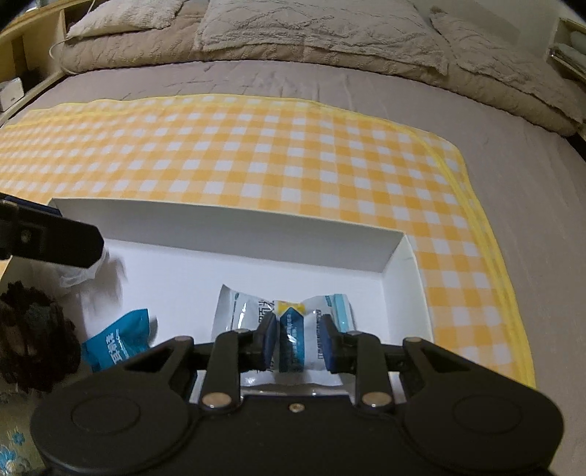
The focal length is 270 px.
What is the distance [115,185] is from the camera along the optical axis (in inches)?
9.90

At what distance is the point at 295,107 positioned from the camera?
1.229ft

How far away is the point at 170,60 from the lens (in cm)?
53.2

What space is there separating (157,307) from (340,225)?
14.3cm

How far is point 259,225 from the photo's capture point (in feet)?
0.63

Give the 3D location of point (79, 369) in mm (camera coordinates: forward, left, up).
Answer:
(133, 156, -82)

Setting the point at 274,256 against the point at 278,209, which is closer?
the point at 274,256

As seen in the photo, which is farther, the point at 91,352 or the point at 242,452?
the point at 91,352

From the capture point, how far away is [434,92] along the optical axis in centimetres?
56.2

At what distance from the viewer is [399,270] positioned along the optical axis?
7.54 inches

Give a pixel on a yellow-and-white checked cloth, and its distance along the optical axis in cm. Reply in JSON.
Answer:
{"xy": [256, 154], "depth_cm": 29.5}

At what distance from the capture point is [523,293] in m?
0.22

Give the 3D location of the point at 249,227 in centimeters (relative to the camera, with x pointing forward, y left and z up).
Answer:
(19.2, 3.6, 1.9)

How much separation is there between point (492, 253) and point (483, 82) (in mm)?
708

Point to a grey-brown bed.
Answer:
[530, 175]

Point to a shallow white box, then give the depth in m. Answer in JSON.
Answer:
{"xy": [234, 223], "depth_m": 0.190}

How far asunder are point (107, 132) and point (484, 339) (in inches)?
21.48

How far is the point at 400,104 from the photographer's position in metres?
0.46

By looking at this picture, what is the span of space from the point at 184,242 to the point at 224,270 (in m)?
0.04

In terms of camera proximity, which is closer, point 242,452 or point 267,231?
point 242,452
